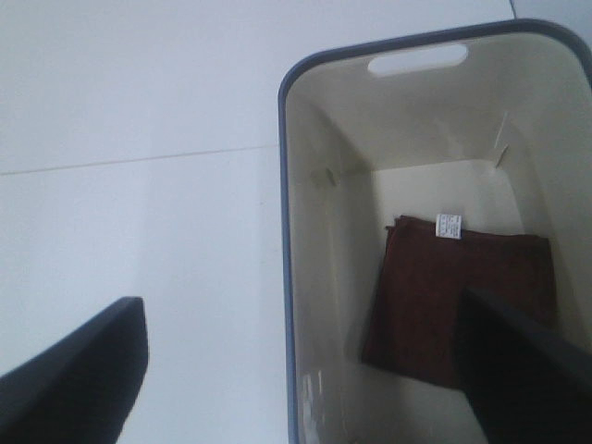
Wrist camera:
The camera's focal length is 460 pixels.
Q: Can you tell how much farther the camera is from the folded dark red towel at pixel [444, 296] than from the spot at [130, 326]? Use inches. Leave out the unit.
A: 15.2
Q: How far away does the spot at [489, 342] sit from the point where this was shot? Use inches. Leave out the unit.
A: 4.0
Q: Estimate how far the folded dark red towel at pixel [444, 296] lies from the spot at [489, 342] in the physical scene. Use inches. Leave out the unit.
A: 16.3
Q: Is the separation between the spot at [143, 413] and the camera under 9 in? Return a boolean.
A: false
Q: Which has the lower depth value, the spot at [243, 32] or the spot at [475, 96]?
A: spot at [475, 96]
